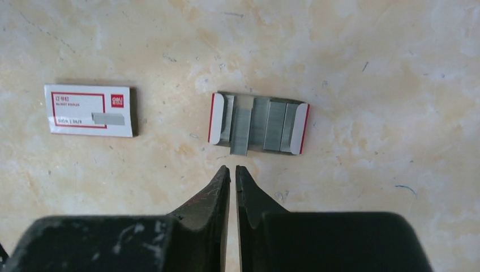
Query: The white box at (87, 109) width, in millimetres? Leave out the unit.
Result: 38
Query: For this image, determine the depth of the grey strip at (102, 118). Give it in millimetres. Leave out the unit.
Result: 187
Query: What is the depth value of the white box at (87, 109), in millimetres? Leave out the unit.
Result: 186
